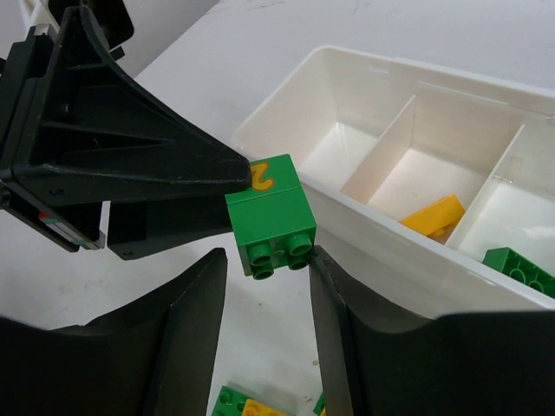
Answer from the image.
[request] how far away is the tray @ (372, 211) from the camera in this shot
Use meters.
[reply] 0.219m.
[request] Which is closest to the camera between the point at (357, 116) and the point at (125, 142)?
[reply] The point at (125, 142).
[request] How far would I have to move to get from the point at (406, 204) to the tray @ (372, 211) in a straight line (meters)?
[reply] 0.109m.
